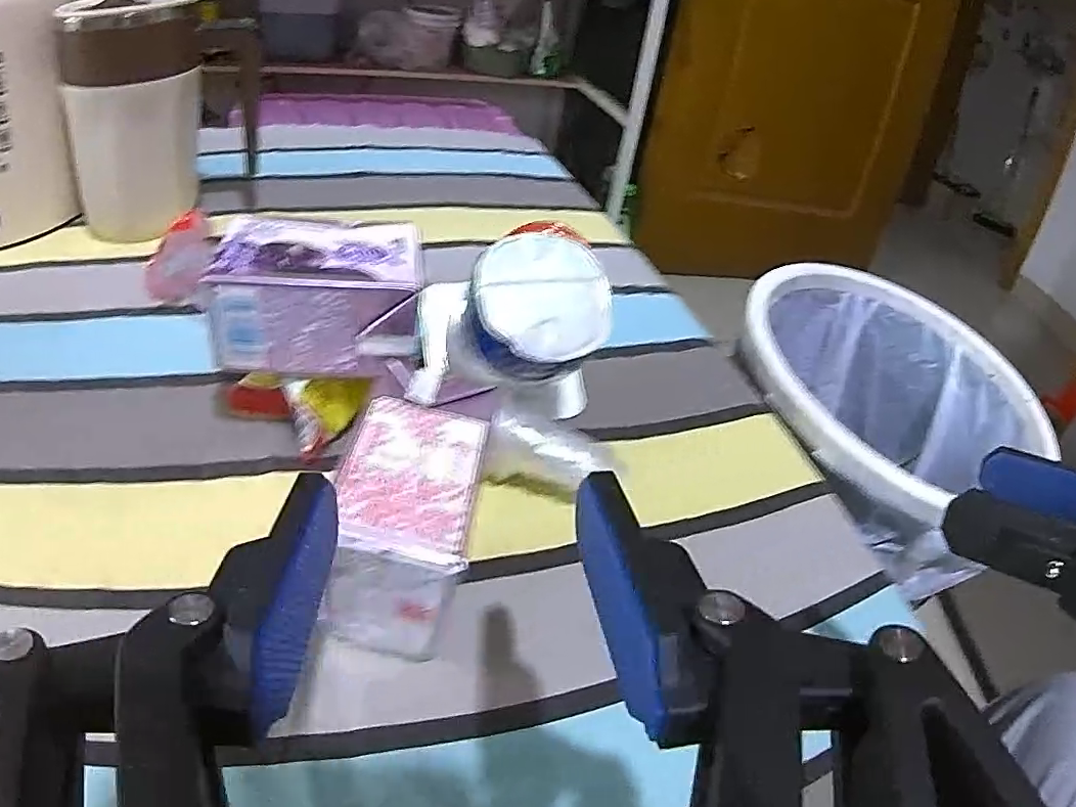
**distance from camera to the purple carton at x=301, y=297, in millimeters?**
About 193 millimeters.

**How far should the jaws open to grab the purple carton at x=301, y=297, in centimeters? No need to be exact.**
About 7 centimeters.

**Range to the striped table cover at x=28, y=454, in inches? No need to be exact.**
About 8 inches.

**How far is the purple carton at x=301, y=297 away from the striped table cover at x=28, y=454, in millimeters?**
About 130 millimeters.

